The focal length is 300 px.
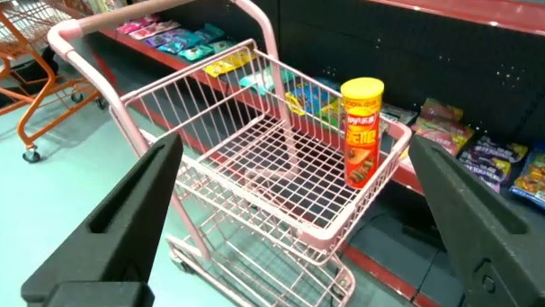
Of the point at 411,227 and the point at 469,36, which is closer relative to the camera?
the point at 469,36

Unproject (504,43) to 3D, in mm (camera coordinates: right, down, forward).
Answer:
(577, -272, 717)

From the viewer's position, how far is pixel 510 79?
748 millimetres

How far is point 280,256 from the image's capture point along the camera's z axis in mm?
1085

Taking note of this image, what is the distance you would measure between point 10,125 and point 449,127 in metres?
2.362

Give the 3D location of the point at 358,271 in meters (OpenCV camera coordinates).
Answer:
(0.312, 0.427, 1.047)

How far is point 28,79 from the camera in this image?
1.813 m

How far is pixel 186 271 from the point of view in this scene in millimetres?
1041

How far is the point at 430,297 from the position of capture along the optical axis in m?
0.907

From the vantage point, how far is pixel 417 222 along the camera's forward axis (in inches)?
42.47

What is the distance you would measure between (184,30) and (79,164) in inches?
35.31

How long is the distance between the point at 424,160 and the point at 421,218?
112.3 centimetres

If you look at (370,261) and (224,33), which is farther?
(224,33)

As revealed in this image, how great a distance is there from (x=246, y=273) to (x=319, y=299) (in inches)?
10.53

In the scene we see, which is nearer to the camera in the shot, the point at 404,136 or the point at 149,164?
the point at 149,164

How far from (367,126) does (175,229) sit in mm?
916

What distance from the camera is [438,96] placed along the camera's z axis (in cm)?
88.8

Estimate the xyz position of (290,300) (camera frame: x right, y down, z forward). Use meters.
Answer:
(0.060, 0.491, 0.970)

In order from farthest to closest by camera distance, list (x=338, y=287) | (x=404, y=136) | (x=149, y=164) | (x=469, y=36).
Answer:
(x=338, y=287), (x=469, y=36), (x=404, y=136), (x=149, y=164)

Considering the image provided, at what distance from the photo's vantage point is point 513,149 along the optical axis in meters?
0.773

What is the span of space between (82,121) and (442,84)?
6.312 ft

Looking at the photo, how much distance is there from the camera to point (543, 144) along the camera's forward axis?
0.759 m

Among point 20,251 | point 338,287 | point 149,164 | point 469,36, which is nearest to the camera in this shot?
point 149,164
